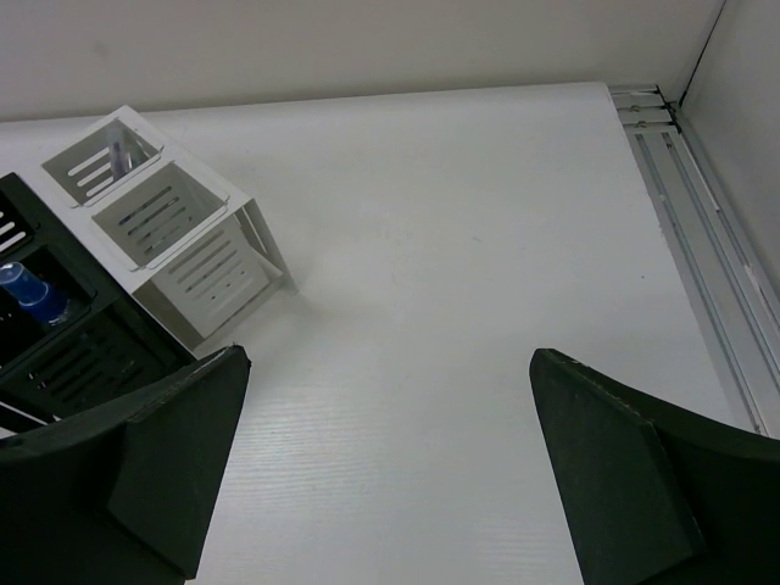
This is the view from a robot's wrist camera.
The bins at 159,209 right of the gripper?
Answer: No
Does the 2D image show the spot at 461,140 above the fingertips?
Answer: Yes
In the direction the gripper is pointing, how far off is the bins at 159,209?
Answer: 22.4 cm
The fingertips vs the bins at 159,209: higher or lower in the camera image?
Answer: Lower
